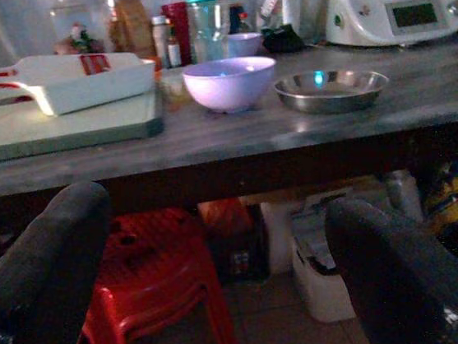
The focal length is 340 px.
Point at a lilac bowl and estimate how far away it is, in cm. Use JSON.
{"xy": [229, 85], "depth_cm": 45.5}
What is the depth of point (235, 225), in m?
1.068
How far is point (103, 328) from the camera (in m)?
0.627
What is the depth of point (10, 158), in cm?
44.9
